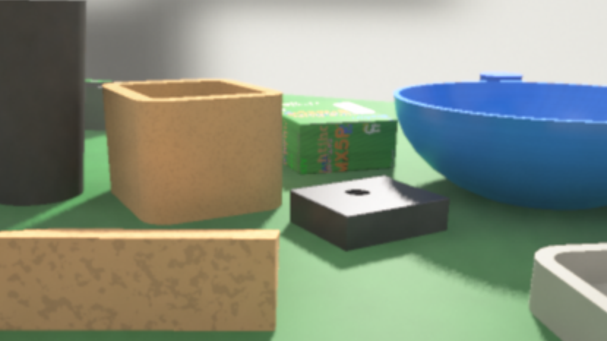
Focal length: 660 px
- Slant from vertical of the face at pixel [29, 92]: 6°
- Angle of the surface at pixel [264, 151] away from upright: 0°
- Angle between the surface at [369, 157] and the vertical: 0°
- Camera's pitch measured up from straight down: 77°
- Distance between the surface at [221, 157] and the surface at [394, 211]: 0.094m
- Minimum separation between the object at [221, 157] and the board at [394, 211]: 0.023m
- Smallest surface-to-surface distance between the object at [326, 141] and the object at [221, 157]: 0.040m
